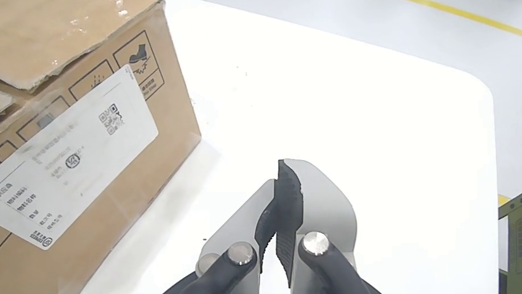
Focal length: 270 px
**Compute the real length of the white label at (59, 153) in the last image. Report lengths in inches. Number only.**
5.0

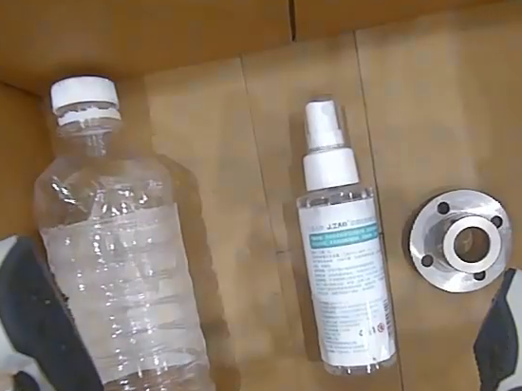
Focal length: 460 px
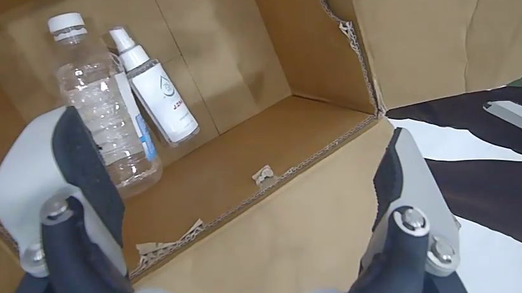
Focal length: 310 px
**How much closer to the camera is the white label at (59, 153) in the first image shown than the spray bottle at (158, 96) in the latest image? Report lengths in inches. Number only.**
5.7

